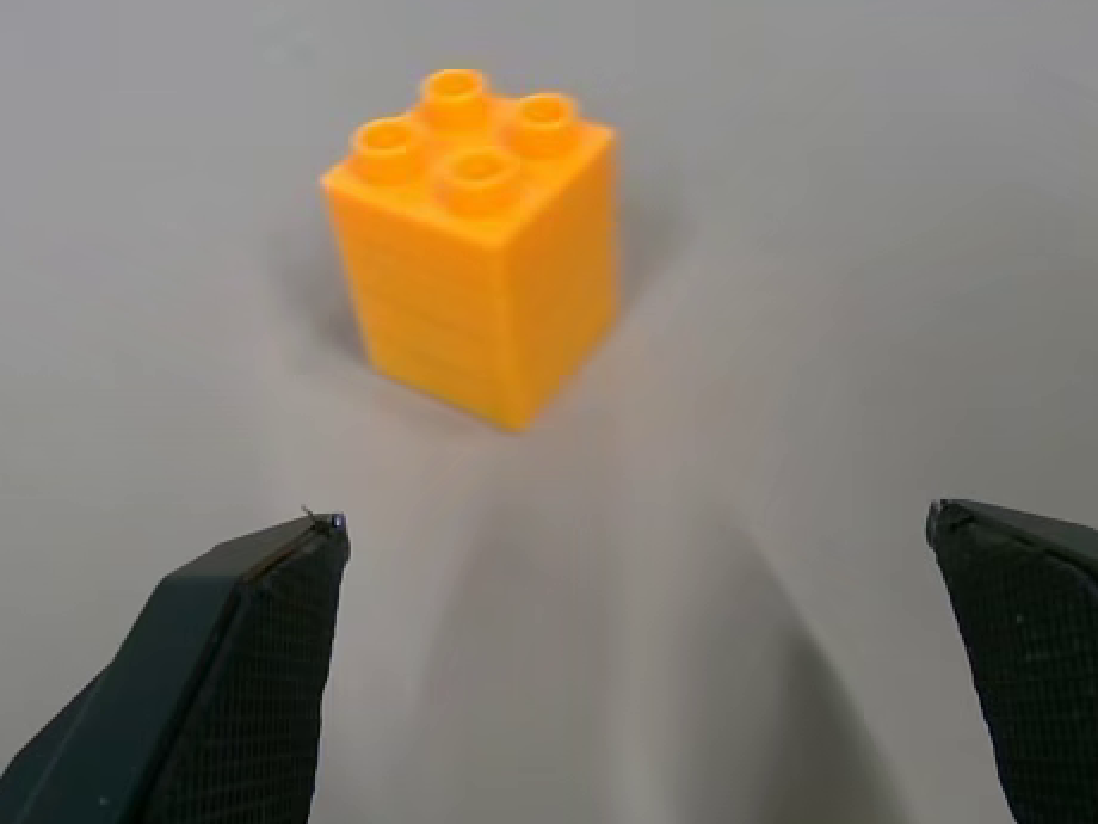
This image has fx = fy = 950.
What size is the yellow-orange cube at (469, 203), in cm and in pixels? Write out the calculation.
Physical size ≈ 5.3 cm
Edge pixels: (467, 70), (473, 411)
Size in the image = √((473 - 467)² + (411 - 70)²) = 341 px
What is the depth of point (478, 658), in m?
0.133
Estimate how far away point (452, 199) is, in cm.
13.2
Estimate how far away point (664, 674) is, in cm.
13.0
